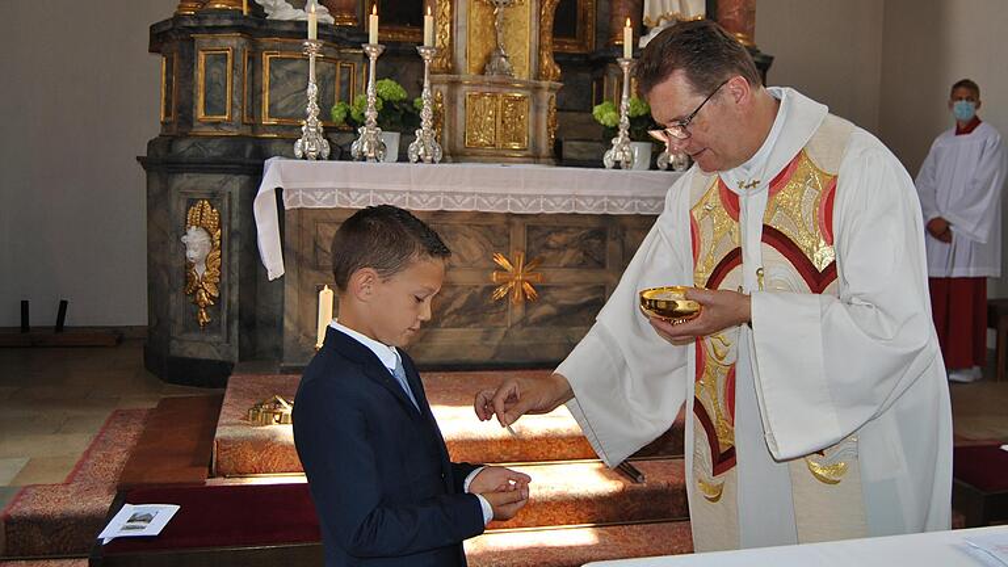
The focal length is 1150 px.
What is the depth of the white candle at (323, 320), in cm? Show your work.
Endpoints: (324, 285), (321, 347)
Real size ≈ 22.5 cm
Size in the image = √((324 - 321)² + (347 - 285)²) = 62 px
Depth = focal length · real size / size in the image = 1150 · 22.5 / 62 = 417.3 cm
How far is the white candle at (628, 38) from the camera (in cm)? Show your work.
Endpoints: (628, 17), (628, 59)
Real size ≈ 25.5 cm
Size in the image = 59 - 17 = 42 px
Depth = focal length · real size / size in the image = 1150 · 25.5 / 42 = 698.2 cm
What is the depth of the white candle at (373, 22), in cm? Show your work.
Endpoints: (374, 5), (374, 44)
Real size ≈ 21.9 cm
Size in the image = 44 - 5 = 39 px
Depth = focal length · real size / size in the image = 1150 · 21.9 / 39 = 645.8 cm
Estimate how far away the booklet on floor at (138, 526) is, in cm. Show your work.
Endpoints: (97, 538), (180, 506)
Real size ≈ 26.9 cm
Size in the image = √((180 - 97)² + (538 - 506)²) = 89 px
Depth = focal length · real size / size in the image = 1150 · 26.9 / 89 = 347.6 cm
